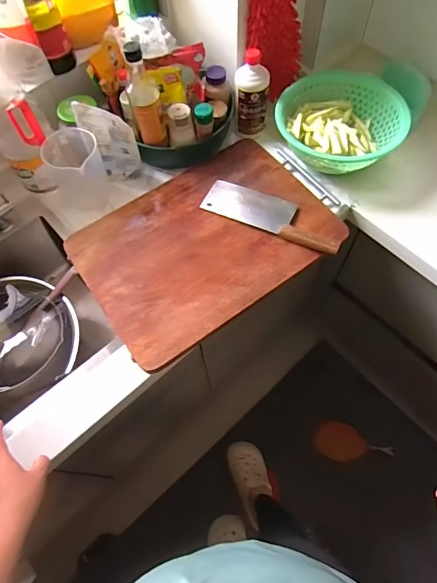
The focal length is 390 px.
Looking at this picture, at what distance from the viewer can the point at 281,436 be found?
55.77 inches

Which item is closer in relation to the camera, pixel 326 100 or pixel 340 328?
pixel 326 100

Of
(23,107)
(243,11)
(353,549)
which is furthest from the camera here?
(353,549)

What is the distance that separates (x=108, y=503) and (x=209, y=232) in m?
0.96

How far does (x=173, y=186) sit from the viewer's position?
0.85m

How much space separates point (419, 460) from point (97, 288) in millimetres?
1121

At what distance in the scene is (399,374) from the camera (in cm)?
127.2

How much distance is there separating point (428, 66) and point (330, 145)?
0.58m

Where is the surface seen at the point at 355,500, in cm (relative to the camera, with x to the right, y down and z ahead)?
(44.9, 68.6, 129.4)

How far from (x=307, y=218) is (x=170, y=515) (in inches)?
40.62

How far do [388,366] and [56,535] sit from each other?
1.10m

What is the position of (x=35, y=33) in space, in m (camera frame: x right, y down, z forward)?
(-0.347, -0.488, 0.747)

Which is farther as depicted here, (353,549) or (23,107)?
(353,549)

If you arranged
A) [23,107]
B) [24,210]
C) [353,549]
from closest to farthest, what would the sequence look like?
[23,107], [24,210], [353,549]

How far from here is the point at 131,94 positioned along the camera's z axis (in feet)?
2.57

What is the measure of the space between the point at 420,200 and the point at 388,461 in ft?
2.83

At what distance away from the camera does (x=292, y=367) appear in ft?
4.71

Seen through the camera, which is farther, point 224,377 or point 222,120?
point 224,377

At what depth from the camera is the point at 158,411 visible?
133.2 centimetres

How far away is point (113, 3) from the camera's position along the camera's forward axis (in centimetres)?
82.2

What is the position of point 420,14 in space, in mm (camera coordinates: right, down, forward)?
(546, -749, 1069)

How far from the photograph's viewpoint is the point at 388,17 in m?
1.11

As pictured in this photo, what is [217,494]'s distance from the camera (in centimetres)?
130.8
